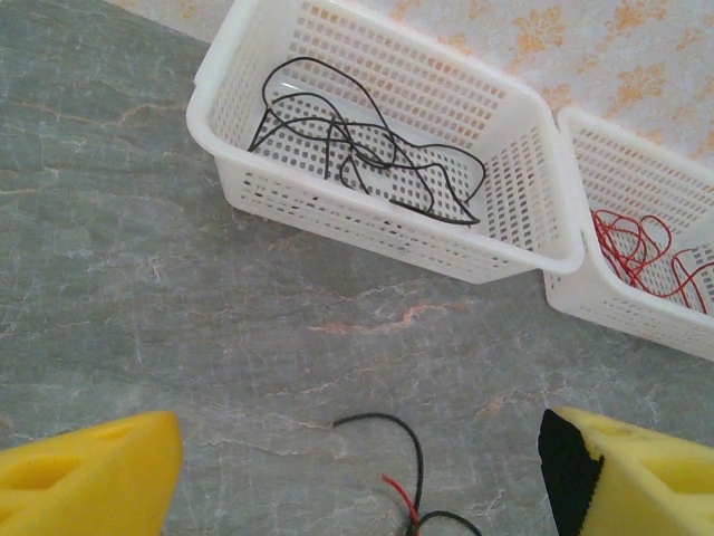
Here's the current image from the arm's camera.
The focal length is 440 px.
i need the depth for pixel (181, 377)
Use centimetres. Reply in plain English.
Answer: About 31.5 cm from the camera.
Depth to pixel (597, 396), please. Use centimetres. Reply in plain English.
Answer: The camera is 45.2 cm from pixel (597, 396).
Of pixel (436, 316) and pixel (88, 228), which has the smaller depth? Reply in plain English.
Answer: That would be pixel (88, 228).
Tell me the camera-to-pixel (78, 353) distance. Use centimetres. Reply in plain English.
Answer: Looks like 29.9 cm.
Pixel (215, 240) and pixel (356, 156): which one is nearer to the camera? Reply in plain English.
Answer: Pixel (215, 240).
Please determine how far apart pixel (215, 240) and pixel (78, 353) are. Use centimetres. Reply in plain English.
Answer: Roughly 13.5 cm in a straight line.
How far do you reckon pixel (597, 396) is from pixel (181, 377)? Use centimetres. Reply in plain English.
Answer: Close to 40.5 cm.
